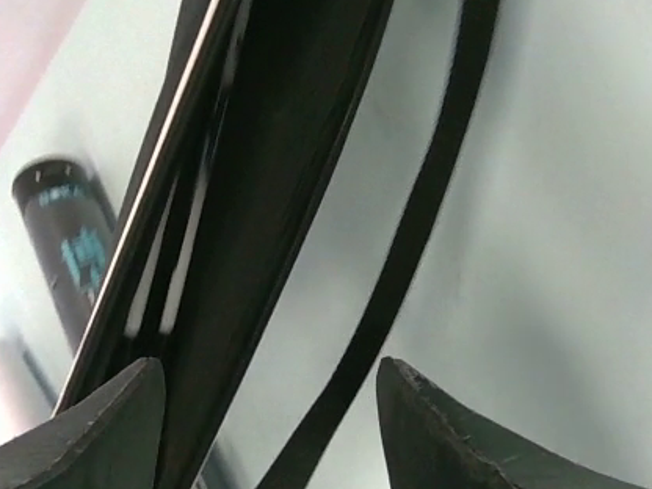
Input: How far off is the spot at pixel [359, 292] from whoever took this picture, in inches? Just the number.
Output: 14.6
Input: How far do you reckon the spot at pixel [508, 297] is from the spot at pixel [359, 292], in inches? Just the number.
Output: 3.6
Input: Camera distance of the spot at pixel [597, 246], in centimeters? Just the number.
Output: 29.6
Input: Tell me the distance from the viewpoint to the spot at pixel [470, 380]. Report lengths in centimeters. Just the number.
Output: 32.4
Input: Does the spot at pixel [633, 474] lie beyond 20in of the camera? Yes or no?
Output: no
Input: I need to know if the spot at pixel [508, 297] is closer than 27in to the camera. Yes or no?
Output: yes
